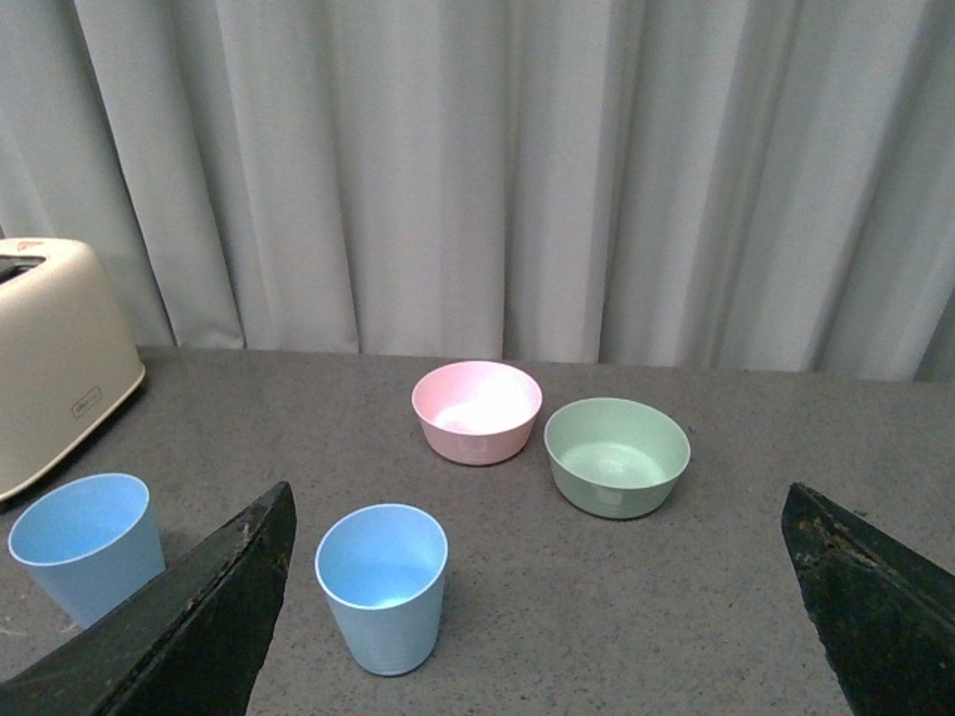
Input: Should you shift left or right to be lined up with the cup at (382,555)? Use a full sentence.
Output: To bring the tool in line with the cup at (382,555), nudge it left.
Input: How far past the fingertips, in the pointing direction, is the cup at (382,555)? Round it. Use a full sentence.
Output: The along-axis distance from the fingertips to the cup at (382,555) works out to 20 cm.
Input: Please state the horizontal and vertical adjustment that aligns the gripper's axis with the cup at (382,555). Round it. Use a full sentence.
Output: The sideways and vertical offset from the gripper's axis to the cup at (382,555) is 7 cm left and 24 cm down.
